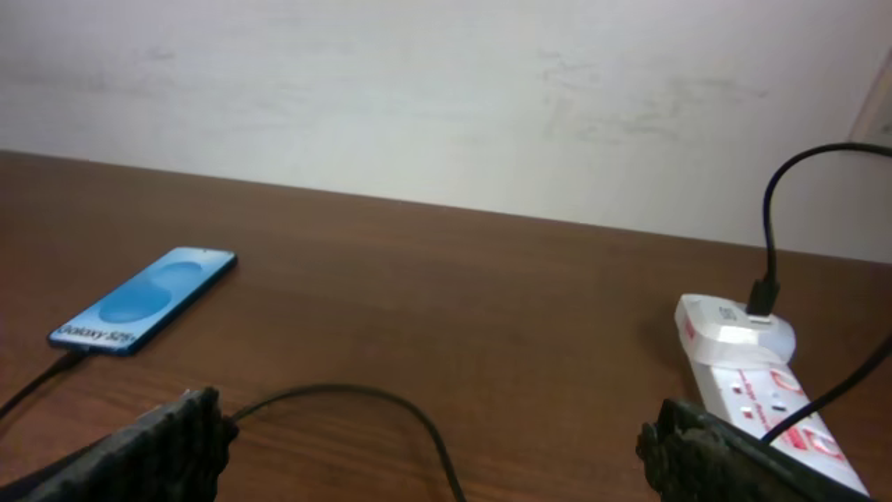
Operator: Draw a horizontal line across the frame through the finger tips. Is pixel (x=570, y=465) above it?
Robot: No
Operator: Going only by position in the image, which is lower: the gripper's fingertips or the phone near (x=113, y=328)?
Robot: The gripper's fingertips
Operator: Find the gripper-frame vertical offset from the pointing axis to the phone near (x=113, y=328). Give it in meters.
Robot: Down 0.139 meters
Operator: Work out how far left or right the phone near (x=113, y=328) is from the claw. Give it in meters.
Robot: Left 0.269 meters
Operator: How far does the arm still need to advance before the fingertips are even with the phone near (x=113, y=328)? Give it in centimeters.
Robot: 23.1 centimeters
